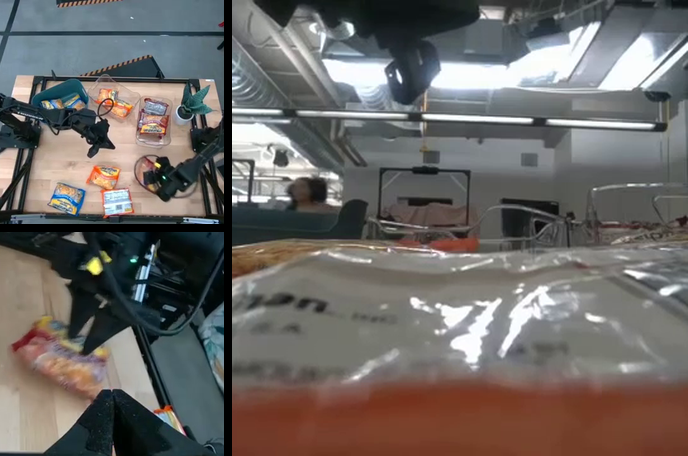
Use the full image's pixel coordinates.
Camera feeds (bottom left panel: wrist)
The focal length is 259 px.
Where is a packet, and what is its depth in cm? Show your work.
Position in the image: (64, 364)
Endpoints: (25, 334), (103, 378)
Size in the image = sqrt((103 - 25)^2 + (378 - 334)^2) = 90 px
Actual size: about 12.7 cm
Distance from the camera = focal length * actual size / size in the image = 259 * 12.7 / 90 = 36.5 cm
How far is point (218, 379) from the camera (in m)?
2.387
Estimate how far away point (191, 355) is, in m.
2.385
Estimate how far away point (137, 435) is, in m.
0.068
